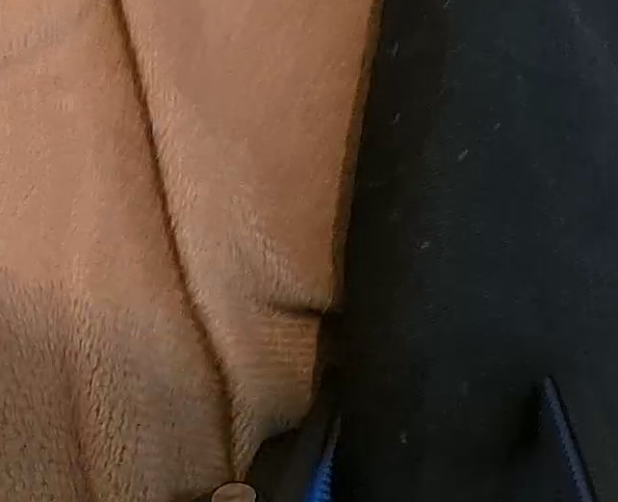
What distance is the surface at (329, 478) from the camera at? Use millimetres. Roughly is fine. 97 mm
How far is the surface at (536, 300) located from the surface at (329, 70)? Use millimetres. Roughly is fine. 66 mm
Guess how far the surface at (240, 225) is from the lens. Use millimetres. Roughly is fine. 105 mm
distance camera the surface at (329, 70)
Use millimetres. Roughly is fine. 123 mm
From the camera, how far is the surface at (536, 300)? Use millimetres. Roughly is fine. 120 mm
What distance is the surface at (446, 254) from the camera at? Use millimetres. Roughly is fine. 109 mm
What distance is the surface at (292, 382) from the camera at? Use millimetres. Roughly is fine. 110 mm
